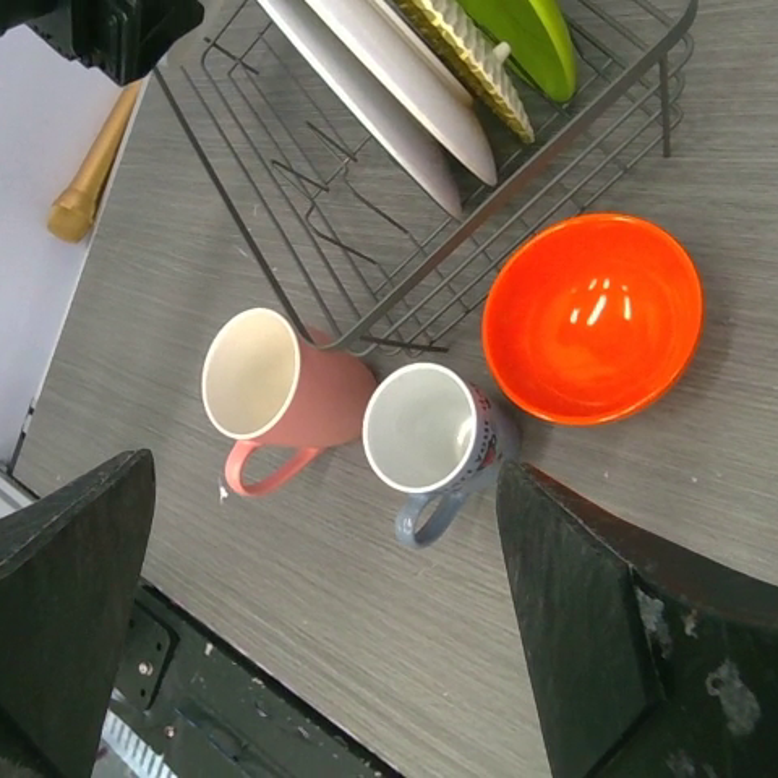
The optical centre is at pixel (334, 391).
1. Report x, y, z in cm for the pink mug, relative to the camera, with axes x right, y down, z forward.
(-1.3, -0.2, 42.0)
